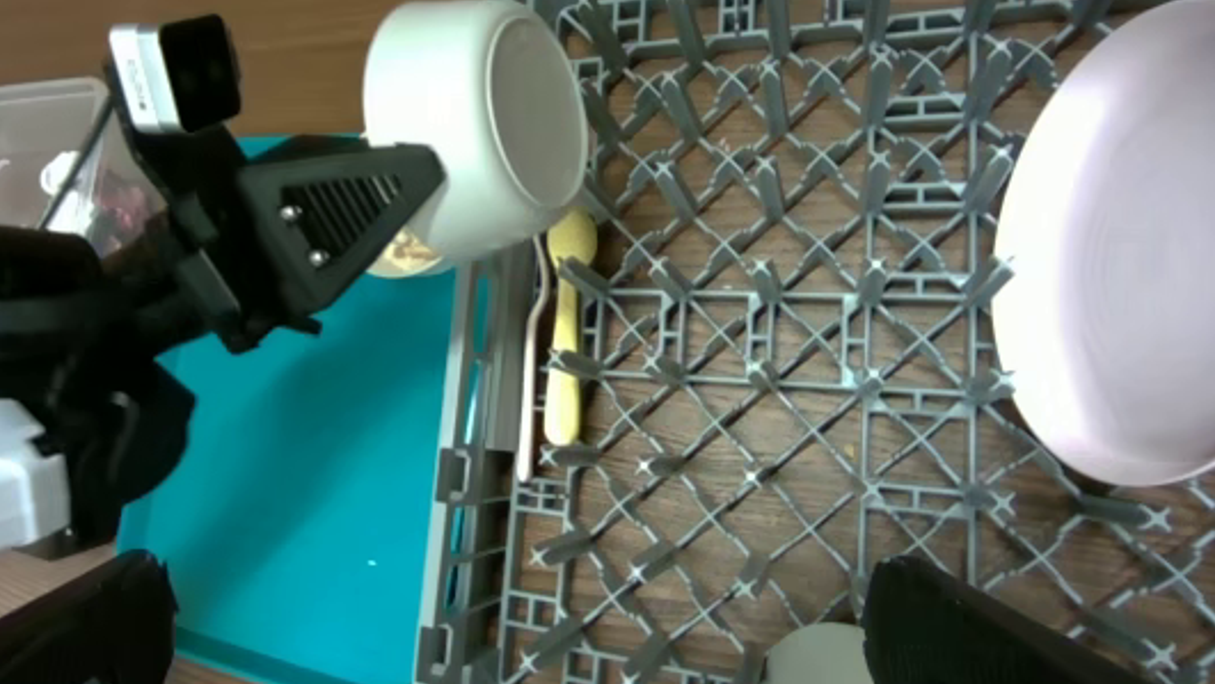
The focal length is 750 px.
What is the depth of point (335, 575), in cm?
52.5
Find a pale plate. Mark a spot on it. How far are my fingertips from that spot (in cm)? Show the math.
Where the fingertips would meet: at (515, 593), depth ≈ 9.5 cm
Pale plate: at (1133, 257), depth ≈ 30.3 cm
Ahead = object depth - fingertip depth = 30.3 - 9.5 = 20.8 cm
Right of the fingertips ≈ 25.4 cm
Down from the fingertips ≈ -6.1 cm
Straight-line distance = sqrt(ahead^2 + right^2 + down^2) = sqrt(20.8^2 + 25.4^2 + (-6.1)^2) = 33.4 cm
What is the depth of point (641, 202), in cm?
48.1
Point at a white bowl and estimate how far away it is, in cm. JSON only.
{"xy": [467, 120], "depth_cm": 28.5}
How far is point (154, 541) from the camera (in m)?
0.59
